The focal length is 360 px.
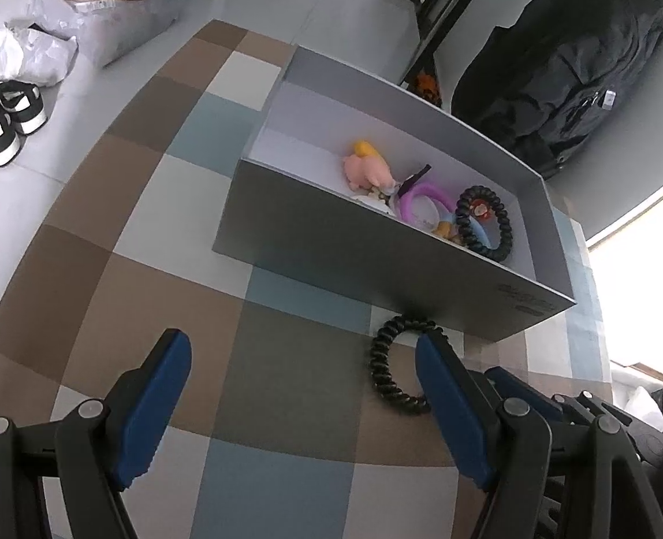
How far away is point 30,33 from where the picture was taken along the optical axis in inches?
18.77

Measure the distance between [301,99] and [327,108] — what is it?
0.016 meters

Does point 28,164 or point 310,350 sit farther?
point 28,164

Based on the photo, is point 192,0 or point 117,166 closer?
point 117,166

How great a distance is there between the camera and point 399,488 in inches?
5.61

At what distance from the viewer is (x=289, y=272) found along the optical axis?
16.3 centimetres

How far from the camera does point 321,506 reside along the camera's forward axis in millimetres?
126

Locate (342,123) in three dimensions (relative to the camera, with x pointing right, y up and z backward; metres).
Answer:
(0.007, 0.085, -0.195)

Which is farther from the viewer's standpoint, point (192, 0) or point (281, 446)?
point (192, 0)

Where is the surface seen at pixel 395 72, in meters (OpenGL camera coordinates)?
(0.256, 0.737, -1.187)

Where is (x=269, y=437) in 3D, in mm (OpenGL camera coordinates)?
(-24, -69, -132)

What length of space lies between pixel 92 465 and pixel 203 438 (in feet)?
0.246

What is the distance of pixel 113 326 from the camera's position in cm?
12.3

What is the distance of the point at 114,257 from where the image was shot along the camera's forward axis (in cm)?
13.4

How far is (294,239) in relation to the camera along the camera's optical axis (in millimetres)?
140

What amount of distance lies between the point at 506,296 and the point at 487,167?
0.309 feet

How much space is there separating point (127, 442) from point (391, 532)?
130 millimetres

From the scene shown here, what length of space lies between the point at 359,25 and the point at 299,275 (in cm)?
157.0

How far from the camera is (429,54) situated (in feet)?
2.951

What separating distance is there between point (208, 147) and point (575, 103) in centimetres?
48.9

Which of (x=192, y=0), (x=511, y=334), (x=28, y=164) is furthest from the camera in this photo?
(x=192, y=0)

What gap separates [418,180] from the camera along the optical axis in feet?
0.731

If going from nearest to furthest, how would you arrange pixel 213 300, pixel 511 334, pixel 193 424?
pixel 193 424 → pixel 213 300 → pixel 511 334
